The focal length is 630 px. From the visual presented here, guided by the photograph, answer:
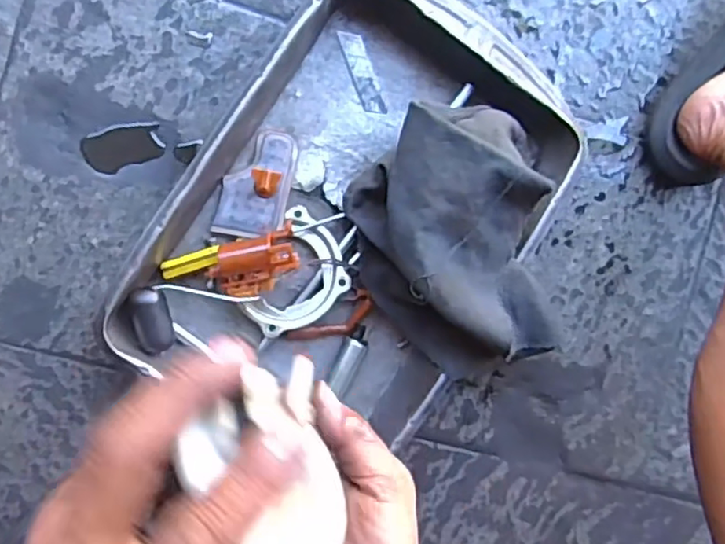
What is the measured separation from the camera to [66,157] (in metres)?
0.46

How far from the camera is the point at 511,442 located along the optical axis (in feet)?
1.81

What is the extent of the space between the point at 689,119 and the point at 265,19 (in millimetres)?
354

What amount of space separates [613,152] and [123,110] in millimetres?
406

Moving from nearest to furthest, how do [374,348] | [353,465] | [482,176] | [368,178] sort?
[353,465] → [482,176] → [368,178] → [374,348]

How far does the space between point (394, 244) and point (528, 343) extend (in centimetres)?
13.6

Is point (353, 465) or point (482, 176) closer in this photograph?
point (353, 465)

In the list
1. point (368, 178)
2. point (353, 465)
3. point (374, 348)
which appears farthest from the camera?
point (374, 348)

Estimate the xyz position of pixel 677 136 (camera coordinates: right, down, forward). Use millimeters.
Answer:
(262, -114, 522)

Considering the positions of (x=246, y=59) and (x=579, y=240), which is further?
(x=579, y=240)

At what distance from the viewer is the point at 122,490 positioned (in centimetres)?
19.3

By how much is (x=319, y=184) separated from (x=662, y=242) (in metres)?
0.31

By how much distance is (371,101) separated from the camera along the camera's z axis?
1.628ft

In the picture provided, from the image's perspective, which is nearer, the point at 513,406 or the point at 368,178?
the point at 368,178

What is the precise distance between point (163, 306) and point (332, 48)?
23.7 centimetres

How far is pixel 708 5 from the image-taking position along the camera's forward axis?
1.769ft

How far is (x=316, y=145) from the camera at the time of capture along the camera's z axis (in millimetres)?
493

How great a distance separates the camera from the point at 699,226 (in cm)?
56.0

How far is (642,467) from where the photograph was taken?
575 mm

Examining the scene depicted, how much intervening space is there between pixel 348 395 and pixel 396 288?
99 millimetres

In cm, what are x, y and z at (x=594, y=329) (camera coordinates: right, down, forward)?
(20.0, 4.8, 55.4)

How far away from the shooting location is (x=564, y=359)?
1.805ft

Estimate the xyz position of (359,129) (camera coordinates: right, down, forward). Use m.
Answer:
(-0.003, -0.116, 0.498)
